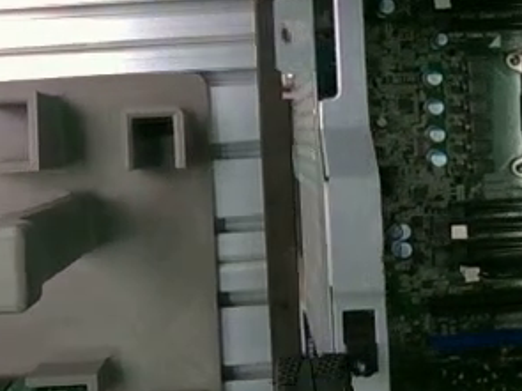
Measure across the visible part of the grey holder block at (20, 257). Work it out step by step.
Physical span: about 3.1 cm
Edges: (9, 218), (34, 303)
Apparent span = sqrt((34 - 9)^2 + (303 - 218)^2) = 89 px
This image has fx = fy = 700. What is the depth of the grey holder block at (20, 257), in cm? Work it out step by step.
Depth = focal length * physical span / apparent span = 700 * 3.1 / 89 = 24.4 cm
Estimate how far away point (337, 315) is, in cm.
21.1
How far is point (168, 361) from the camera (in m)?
0.370
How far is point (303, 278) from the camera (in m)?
0.333
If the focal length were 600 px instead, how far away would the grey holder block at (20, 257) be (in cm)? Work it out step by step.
Depth = focal length * physical span / apparent span = 600 * 3.1 / 89 = 20.9 cm
